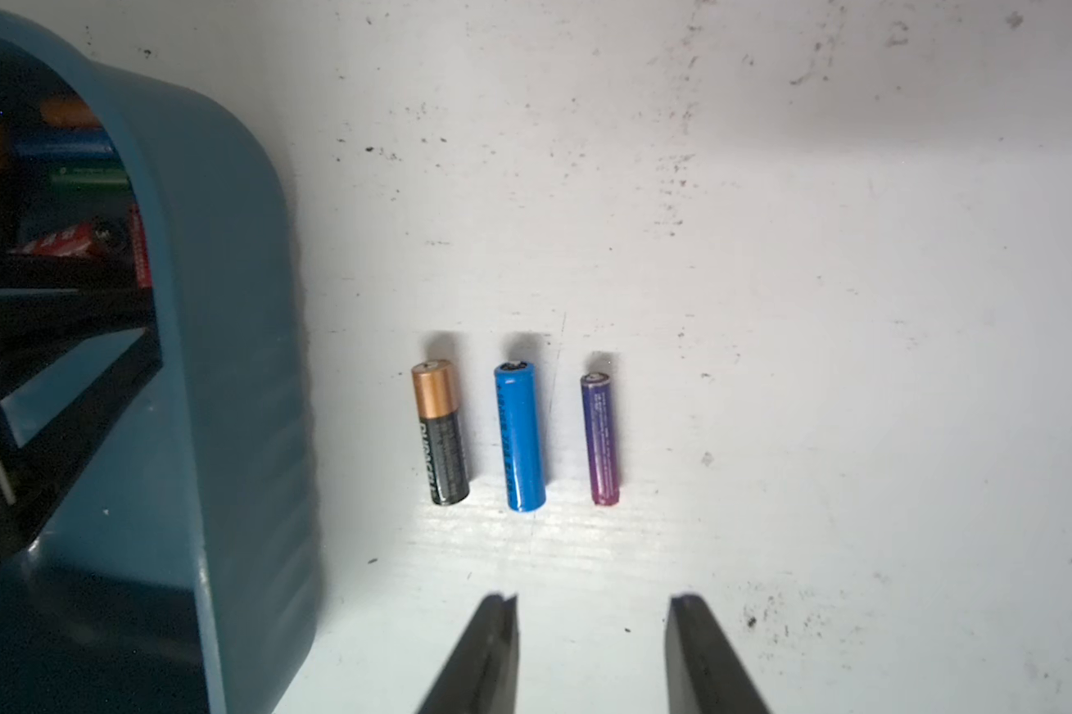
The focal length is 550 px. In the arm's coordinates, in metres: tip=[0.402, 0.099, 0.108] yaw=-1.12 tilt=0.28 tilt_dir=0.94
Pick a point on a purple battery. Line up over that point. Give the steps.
Purple battery: pixel (596, 381)
Where the gripper would land: (617, 411)
Error right in the image ~ -0.007 m
Error up in the image ~ 0.010 m
Image right, in the arm's axes = (cos(yaw), sin(yaw)) = (cos(-1.12), sin(-1.12)) = (0.436, -0.900)
Image up, in the arm's axes = (-sin(yaw), cos(yaw)) = (0.900, 0.436)
Move = error right * image right + error up * image up = -0.007 * (0.436, -0.900) + 0.010 * (0.900, 0.436) = (0.006, 0.011) m
Goal = tip + move = (0.402, 0.099) + (0.006, 0.011) = (0.408, 0.110) m
Distance to move = sqrt(0.006**2 + 0.011**2) = 0.013 m
Already lined up (within 0.02 m)? 0.013 < 0.02, so yes
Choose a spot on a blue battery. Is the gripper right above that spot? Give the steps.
Blue battery: pixel (514, 374)
Where the gripper would land: (617, 411)
Error right in the image ~ -0.034 m
Error up in the image ~ 0.012 m
Image right, in the arm's axes = (cos(yaw), sin(yaw)) = (cos(-1.12), sin(-1.12)) = (0.436, -0.900)
Image up, in the arm's axes = (-sin(yaw), cos(yaw)) = (0.900, 0.436)
Move = error right * image right + error up * image up = -0.034 * (0.436, -0.900) + 0.012 * (0.900, 0.436) = (-0.004, 0.036) m
Goal = tip + move = (0.402, 0.099) + (-0.004, 0.036) = (0.398, 0.135) m
Distance to move = sqrt((-0.004)**2 + 0.036**2) = 0.036 m
Lined up (within 0.02 m)? 0.036 >= 0.02, so no
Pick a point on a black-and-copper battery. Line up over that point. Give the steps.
Black-and-copper battery: pixel (432, 374)
Where the gripper would land: (617, 411)
Error right in the image ~ -0.063 m
Error up in the image ~ 0.010 m
Image right, in the arm's axes = (cos(yaw), sin(yaw)) = (cos(-1.12), sin(-1.12)) = (0.436, -0.900)
Image up, in the arm's axes = (-sin(yaw), cos(yaw)) = (0.900, 0.436)
Move = error right * image right + error up * image up = -0.063 * (0.436, -0.900) + 0.010 * (0.900, 0.436) = (-0.018, 0.061) m
Goal = tip + move = (0.402, 0.099) + (-0.018, 0.061) = (0.384, 0.160) m
Distance to move = sqrt((-0.018)**2 + 0.061**2) = 0.064 m
Already lined up (within 0.02 m)? 0.064 >= 0.02, so no
